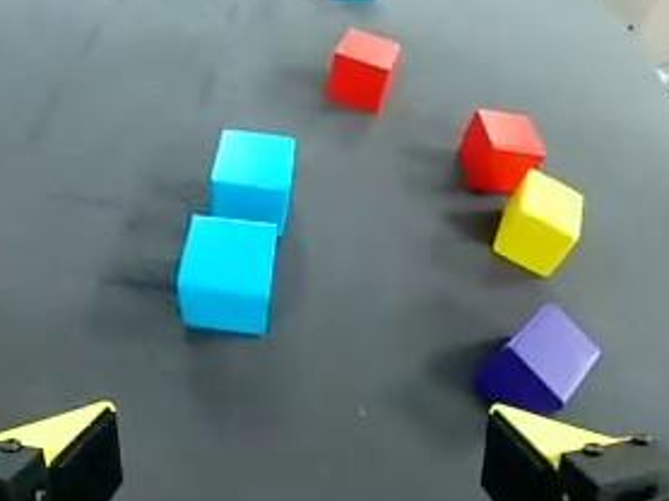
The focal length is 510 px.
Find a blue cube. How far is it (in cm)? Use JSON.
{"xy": [232, 254], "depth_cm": 16.9}
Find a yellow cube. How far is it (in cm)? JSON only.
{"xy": [542, 217], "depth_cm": 19.6}
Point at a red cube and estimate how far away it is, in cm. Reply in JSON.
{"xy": [499, 150], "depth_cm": 22.2}
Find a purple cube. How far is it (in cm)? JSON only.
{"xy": [535, 372], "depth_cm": 15.3}
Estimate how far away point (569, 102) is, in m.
0.314
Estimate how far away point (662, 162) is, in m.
0.291
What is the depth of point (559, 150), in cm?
27.6
